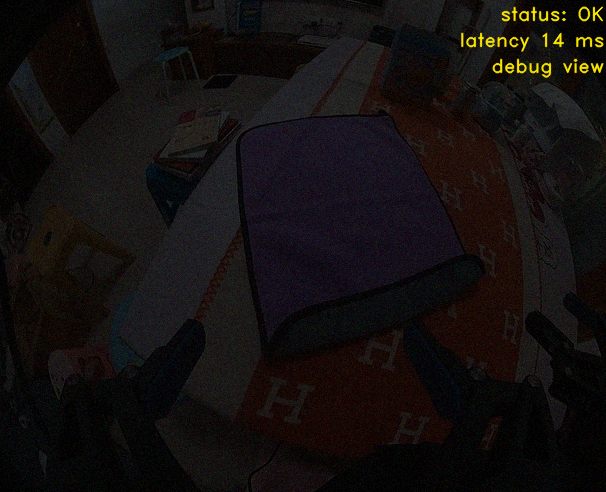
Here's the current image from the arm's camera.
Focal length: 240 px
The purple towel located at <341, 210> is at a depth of 11.5 inches.
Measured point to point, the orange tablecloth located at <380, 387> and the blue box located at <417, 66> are 22.4 inches apart.
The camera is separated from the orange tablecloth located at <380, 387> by 8.3 inches.
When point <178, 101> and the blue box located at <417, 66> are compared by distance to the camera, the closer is the blue box located at <417, 66>.
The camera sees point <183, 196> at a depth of 26.4 inches.
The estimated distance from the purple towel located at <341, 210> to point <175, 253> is 8.4 inches.
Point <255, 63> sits 65.2 inches from the camera.
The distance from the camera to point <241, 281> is 9.9 inches.
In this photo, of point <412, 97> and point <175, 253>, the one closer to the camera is point <175, 253>.
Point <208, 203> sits 11.5 inches from the camera.
